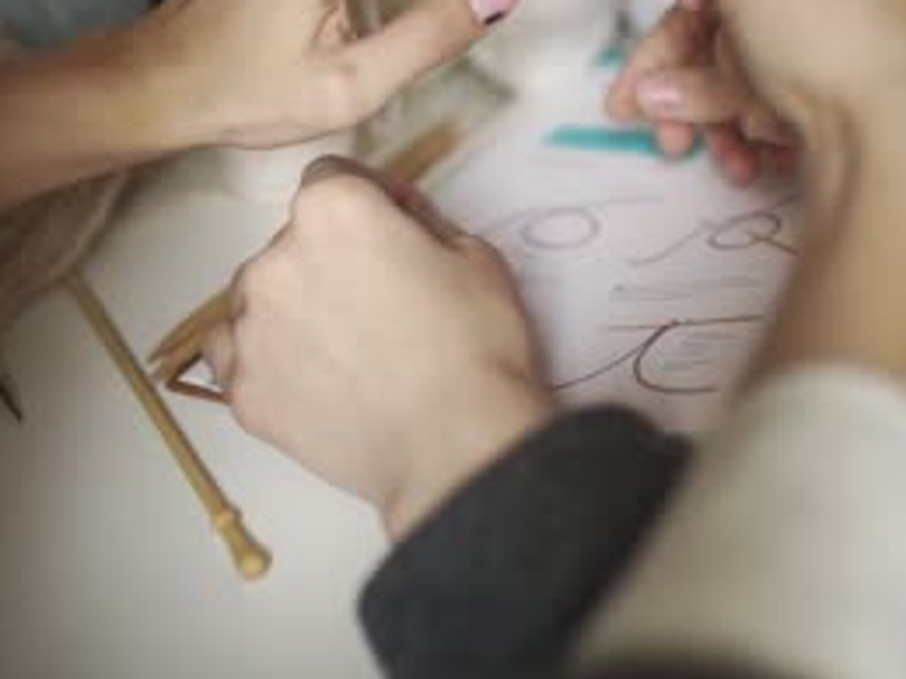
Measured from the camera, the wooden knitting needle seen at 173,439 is 0.562 metres away.
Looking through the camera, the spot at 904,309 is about 0.404 metres away.
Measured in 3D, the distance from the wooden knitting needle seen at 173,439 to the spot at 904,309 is 0.287 metres.
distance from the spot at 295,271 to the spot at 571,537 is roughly 0.155 metres
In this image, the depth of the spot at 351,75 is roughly 0.558 metres.
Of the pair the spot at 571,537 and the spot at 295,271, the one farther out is the spot at 295,271.
